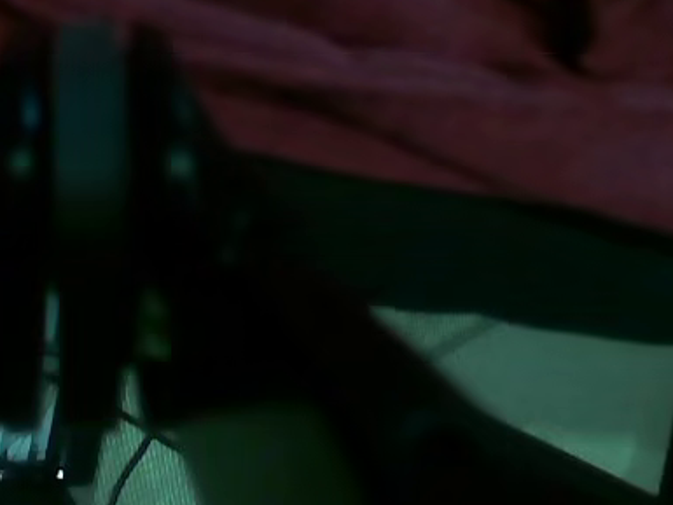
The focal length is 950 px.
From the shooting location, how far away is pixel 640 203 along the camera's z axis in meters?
0.23

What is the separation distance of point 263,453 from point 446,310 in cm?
15.3

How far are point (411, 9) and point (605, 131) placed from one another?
5.4cm

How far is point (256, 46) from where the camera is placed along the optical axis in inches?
6.80

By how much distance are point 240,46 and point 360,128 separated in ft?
0.11

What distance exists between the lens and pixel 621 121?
8.81 inches

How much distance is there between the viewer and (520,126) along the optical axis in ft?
0.69

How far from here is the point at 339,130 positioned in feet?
0.62

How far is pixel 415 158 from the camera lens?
20.1cm

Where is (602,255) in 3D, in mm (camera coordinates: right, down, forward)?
(57, 0, 239)

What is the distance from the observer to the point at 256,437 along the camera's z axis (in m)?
0.08

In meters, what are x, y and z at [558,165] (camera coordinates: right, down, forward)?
(0.044, -0.019, 0.217)

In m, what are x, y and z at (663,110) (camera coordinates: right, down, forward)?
(0.068, -0.032, 0.230)

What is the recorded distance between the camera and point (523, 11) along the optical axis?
21.1 centimetres

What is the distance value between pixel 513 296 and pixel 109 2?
0.12 m

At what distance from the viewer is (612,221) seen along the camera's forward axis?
23.4cm
